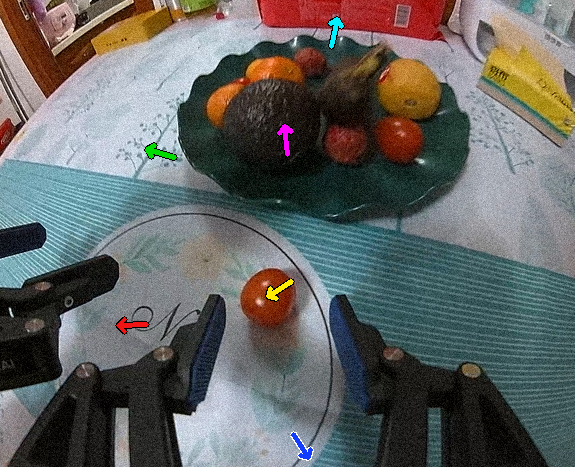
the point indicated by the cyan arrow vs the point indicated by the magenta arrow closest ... the point indicated by the magenta arrow
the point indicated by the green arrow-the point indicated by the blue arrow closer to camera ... the point indicated by the blue arrow
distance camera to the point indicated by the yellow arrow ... 13 cm
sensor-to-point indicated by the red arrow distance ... 15 cm
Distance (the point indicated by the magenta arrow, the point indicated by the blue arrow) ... 18 cm
